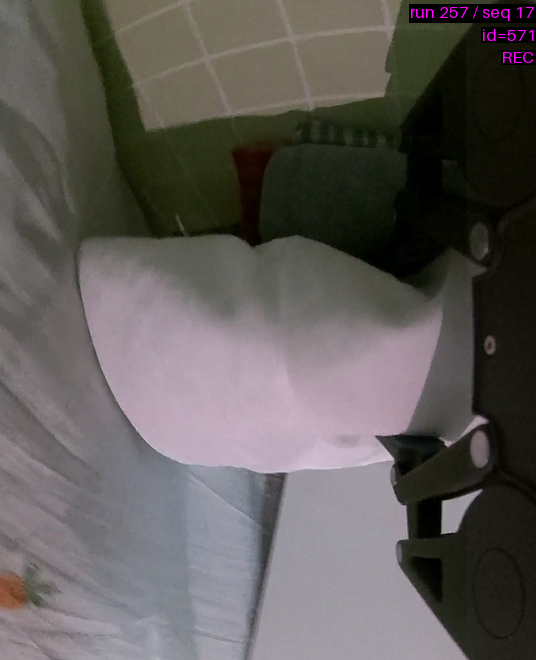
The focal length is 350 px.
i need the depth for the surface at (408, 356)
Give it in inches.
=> 4 inches or so.
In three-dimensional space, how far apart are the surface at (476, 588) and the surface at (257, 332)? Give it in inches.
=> Roughly 3 inches in a straight line.
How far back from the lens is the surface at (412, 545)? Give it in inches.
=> Somewhere near 3 inches.
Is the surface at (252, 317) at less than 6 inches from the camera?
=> yes
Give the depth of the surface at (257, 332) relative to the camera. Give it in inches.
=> Looks like 4 inches.
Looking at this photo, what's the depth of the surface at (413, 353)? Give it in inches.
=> That's 4 inches.
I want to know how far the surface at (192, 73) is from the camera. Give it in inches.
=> Close to 6 inches.
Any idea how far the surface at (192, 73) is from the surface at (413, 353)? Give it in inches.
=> About 6 inches apart.
